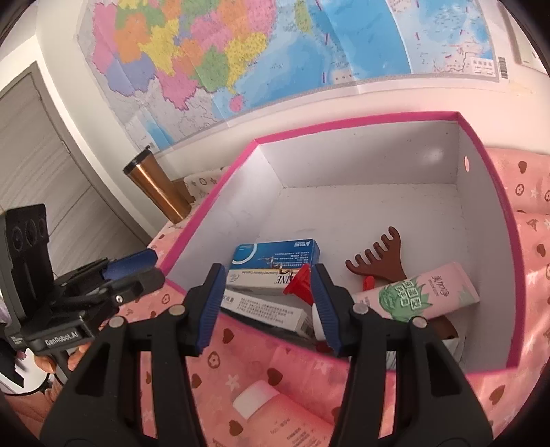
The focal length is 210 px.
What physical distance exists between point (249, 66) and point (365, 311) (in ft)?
1.061

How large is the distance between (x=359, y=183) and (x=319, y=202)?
0.067 m

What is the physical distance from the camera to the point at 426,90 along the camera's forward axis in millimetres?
164

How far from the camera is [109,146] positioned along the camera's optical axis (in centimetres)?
77.2

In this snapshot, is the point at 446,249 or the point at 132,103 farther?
the point at 132,103

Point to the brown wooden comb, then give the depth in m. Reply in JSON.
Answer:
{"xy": [380, 261], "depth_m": 0.189}

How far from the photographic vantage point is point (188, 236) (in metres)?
0.223

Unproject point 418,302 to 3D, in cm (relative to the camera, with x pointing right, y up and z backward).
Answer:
(11.4, -6.5, -12.0)

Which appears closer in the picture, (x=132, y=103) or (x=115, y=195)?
(x=132, y=103)

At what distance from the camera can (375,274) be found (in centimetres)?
18.3

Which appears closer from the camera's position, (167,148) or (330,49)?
(330,49)

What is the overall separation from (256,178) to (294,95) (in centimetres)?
13.7

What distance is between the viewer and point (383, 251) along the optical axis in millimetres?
193

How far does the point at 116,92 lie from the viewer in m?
0.429

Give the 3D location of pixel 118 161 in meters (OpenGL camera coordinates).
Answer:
(-0.745, 0.277, -0.843)

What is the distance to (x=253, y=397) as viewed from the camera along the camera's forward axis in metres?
0.134

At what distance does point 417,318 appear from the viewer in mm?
63

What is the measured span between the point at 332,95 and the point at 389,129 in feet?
0.293
